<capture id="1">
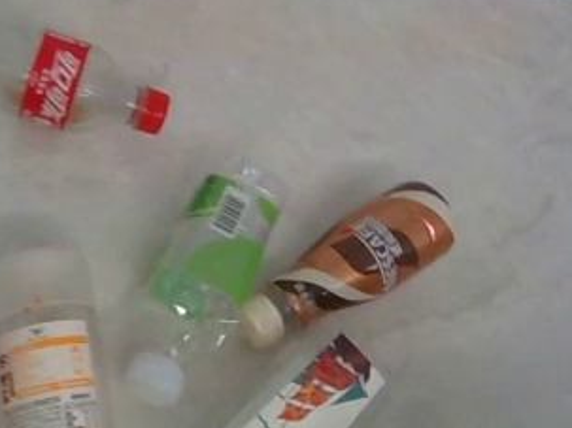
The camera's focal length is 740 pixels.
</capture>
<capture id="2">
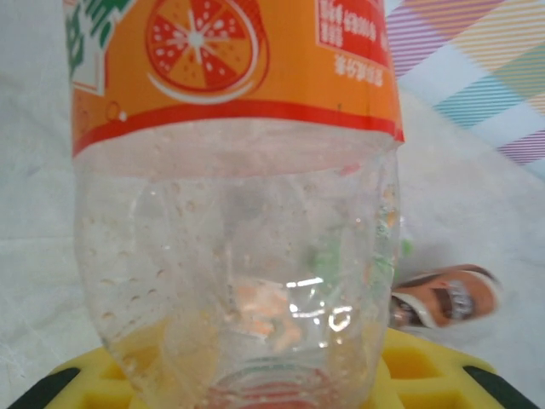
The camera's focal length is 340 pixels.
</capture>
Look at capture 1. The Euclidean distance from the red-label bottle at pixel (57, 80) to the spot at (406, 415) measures 31.6 cm.
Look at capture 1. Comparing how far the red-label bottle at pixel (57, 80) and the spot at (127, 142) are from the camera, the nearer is the red-label bottle at pixel (57, 80).
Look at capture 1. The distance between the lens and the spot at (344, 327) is 52.3 cm.
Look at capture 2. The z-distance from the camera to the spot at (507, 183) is 56.5 cm.
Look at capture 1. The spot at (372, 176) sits 59.5 cm from the camera.
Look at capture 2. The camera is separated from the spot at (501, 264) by 48.6 cm.
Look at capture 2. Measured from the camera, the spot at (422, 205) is 43.0 cm away.
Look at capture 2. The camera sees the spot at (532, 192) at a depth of 60.3 cm.
